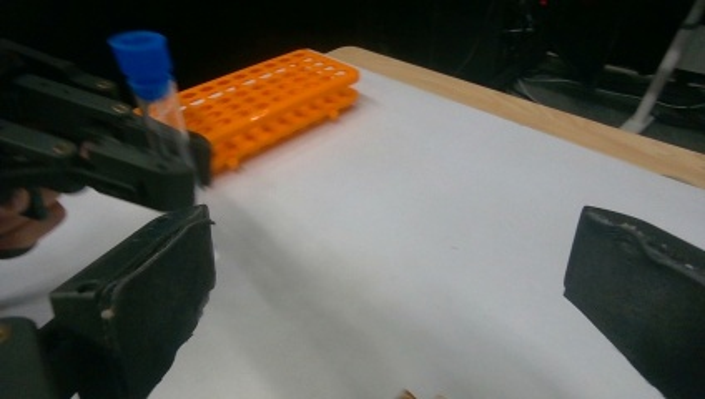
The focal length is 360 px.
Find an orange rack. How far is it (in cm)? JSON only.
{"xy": [255, 105], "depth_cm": 38.9}
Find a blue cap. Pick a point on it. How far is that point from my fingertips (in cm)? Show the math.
Where the fingertips would meet: at (380, 220), depth: about 11.2 cm
Blue cap: at (140, 50), depth: about 11.6 cm
Forward = object depth - fingertip depth = 11.6 - 11.2 = 0.4 cm
Right of the fingertips: about -7.7 cm
Down from the fingertips: about -5.5 cm
Straight-line distance = sqrt(forward^2 + right^2 + down^2) = sqrt(0.4^2 + (-7.7)^2 + (-5.5)^2) = 9.5 cm
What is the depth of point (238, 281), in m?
0.276
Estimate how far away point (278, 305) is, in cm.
25.9
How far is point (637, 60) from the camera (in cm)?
162.6
